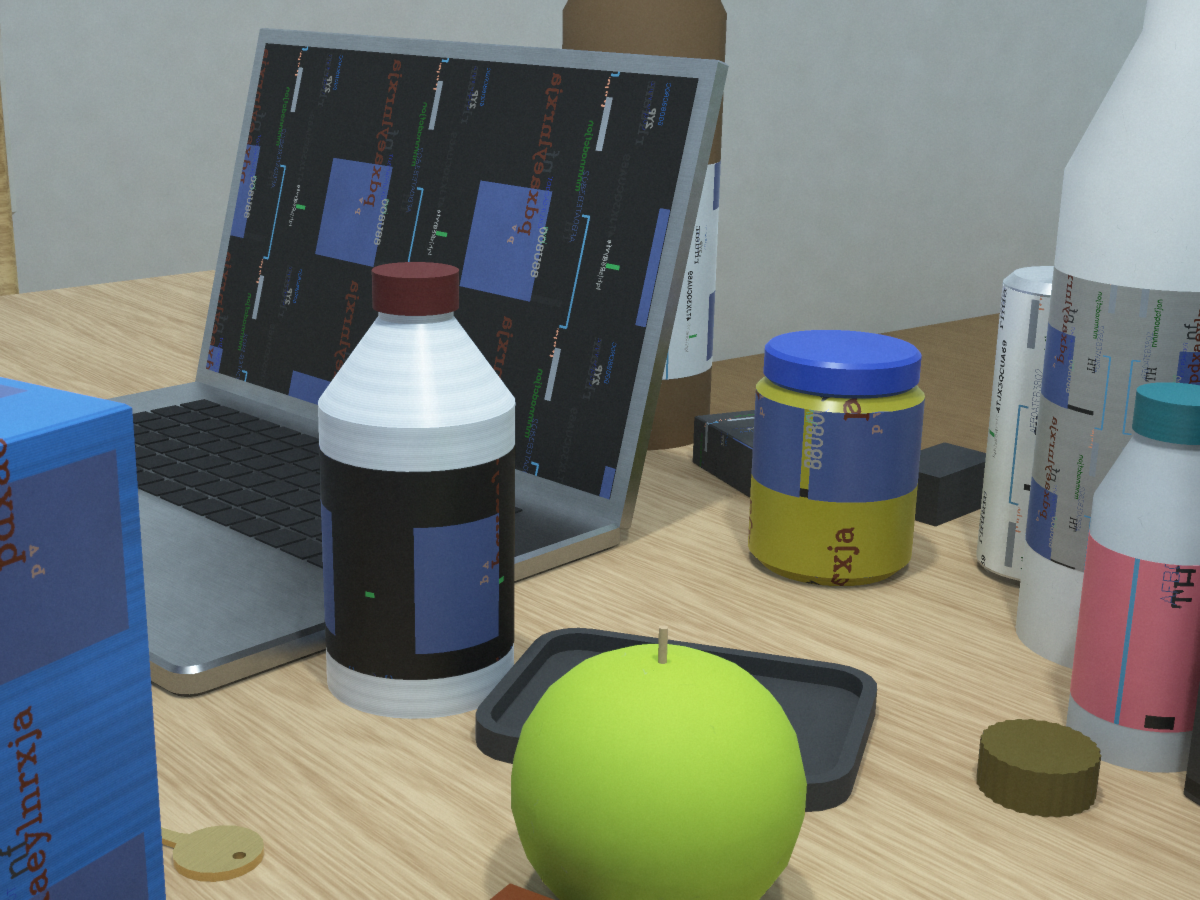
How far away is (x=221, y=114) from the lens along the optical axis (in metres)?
2.872

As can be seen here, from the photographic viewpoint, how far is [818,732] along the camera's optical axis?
1.790 feet

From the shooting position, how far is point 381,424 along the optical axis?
1.724ft

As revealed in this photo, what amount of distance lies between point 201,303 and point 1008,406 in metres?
0.733

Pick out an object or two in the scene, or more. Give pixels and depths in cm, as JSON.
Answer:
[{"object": "laptop", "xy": [543, 298], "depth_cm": 76.0}, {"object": "jar", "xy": [836, 456], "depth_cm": 66.1}]

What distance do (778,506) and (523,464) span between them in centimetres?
14.2

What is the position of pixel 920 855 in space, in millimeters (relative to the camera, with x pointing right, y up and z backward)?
(97, -123, -477)

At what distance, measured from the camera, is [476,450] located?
0.536m

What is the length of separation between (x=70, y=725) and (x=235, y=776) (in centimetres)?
23.0

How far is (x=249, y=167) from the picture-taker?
92.4cm

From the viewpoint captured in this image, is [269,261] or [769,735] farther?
[269,261]

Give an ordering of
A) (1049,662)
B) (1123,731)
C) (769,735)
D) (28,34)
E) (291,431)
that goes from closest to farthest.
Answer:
(769,735), (1123,731), (1049,662), (291,431), (28,34)

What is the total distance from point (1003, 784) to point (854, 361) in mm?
211

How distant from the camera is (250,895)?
44.9 centimetres

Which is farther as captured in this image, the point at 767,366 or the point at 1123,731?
the point at 767,366

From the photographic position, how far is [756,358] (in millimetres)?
3807

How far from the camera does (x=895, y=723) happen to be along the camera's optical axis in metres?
0.560

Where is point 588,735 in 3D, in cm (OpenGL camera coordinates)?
(-0.3, -7.4, -40.8)
